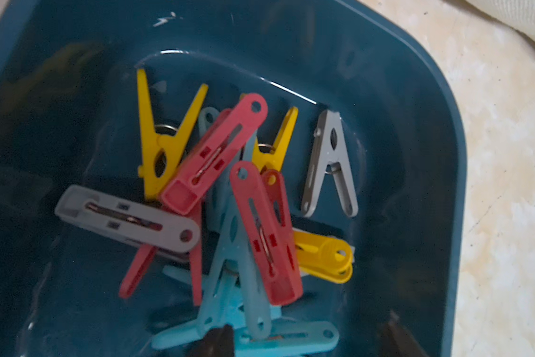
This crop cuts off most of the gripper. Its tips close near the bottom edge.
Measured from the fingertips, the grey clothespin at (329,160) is 3.7 inches away.
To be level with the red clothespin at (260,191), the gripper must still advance 1.8 inches.
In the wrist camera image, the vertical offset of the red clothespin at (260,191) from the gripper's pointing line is 0.9 inches up.
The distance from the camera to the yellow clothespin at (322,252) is 5.5 inches.
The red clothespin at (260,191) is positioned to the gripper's left.
